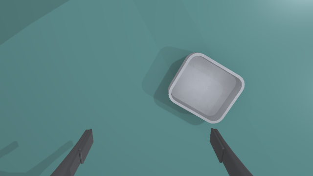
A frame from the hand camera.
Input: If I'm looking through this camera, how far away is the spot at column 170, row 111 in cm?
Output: 36.6 cm
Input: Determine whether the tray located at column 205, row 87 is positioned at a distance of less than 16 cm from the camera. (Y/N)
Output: N
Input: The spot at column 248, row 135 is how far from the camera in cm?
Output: 37.0 cm
